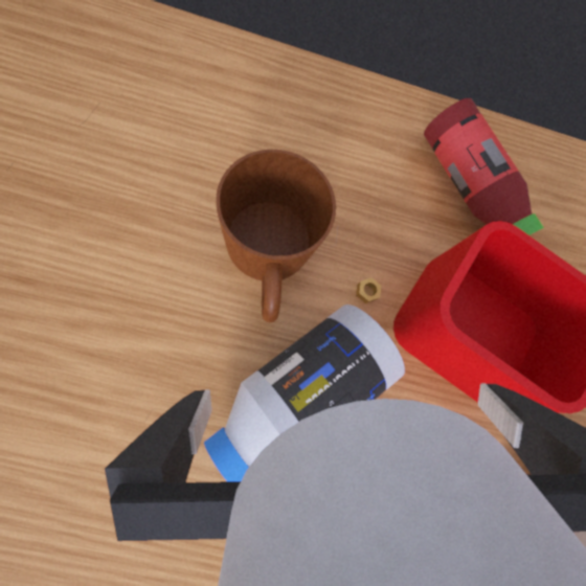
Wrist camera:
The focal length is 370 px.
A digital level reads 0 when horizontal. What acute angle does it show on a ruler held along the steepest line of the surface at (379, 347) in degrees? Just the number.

5

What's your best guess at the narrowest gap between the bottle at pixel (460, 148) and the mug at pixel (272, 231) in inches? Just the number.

4.8

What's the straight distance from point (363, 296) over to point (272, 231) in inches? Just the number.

3.3

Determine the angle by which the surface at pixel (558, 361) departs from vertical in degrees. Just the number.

0

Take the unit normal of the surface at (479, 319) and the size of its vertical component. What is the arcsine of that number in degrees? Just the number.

90

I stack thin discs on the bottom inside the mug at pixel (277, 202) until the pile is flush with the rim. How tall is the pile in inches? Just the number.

2.3

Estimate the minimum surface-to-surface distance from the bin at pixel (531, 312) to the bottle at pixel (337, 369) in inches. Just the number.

1.1

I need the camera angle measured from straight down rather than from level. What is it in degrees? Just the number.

16

